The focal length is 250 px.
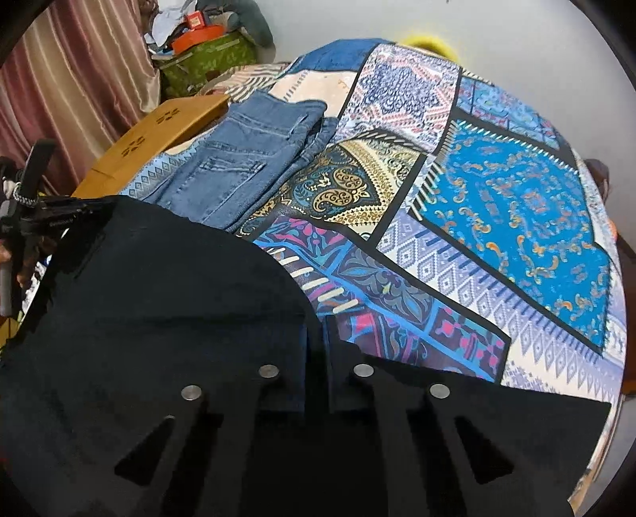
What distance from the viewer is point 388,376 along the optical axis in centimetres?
7.2

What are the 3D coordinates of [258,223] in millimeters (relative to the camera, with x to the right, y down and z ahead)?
(-37, -29, 171)

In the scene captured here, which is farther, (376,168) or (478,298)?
(376,168)

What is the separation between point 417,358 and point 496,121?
1.235 feet

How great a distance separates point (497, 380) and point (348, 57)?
517 mm

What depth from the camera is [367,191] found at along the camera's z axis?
0.554ft

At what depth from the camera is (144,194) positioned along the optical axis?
0.966ft

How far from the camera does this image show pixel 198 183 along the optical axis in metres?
0.28

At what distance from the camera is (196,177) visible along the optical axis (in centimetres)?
28.7

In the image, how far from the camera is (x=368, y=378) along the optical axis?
0.07m

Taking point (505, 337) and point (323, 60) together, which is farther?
point (323, 60)

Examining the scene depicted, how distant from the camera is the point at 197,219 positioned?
233 mm

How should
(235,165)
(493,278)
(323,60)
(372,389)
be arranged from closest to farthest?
(372,389)
(493,278)
(235,165)
(323,60)

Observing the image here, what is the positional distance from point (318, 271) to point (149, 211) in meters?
0.20

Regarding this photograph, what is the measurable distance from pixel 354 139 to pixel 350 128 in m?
0.09

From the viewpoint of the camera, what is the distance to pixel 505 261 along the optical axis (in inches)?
6.05

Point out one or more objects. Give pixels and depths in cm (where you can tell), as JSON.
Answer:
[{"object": "patterned bedspread", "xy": [516, 207], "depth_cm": 17.7}, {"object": "black pants", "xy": [158, 298]}, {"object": "green bag", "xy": [207, 59]}]

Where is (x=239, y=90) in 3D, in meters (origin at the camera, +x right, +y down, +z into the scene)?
(-0.223, -0.540, 0.603)
